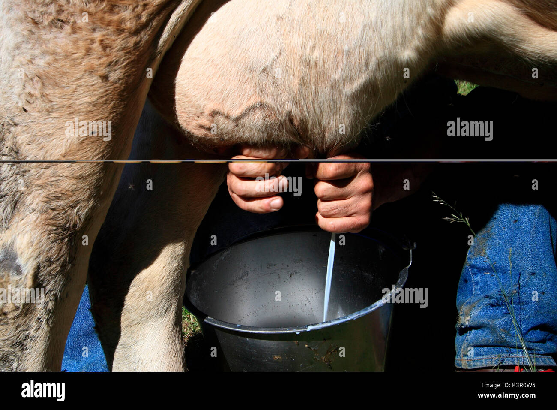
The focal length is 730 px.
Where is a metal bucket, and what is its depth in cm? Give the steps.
Location: (291, 297)
Edges: (191, 309), (405, 282)
Span in pixels = sqrt((405 - 191)**2 + (309 - 282)**2) = 216 px
True span ~ 27.5 cm
Depth = focal length * true span / span in pixels = 730 * 27.5 / 216 = 92.9 cm
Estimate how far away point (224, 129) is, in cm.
68.1
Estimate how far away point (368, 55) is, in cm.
63.8
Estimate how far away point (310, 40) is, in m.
0.632
